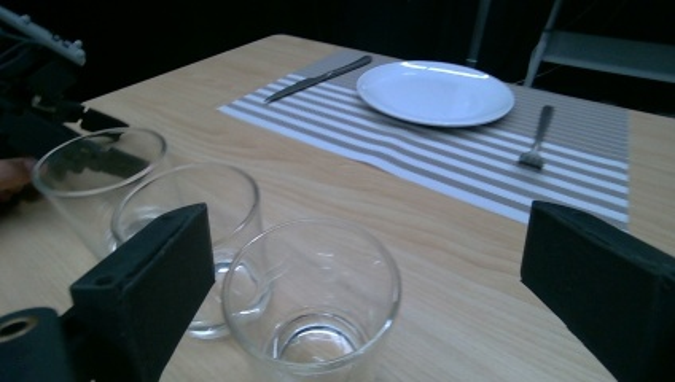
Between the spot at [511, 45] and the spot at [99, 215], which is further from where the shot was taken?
the spot at [511, 45]
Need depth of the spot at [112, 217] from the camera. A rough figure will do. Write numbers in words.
eighteen centimetres
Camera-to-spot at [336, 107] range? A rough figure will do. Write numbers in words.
forty-five centimetres
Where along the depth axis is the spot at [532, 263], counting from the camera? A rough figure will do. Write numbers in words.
nine centimetres
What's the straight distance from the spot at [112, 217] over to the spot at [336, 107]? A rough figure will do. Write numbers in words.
thirty-two centimetres
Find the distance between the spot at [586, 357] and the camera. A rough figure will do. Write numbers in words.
twenty centimetres
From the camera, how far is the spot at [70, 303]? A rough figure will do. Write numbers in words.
twenty-three centimetres
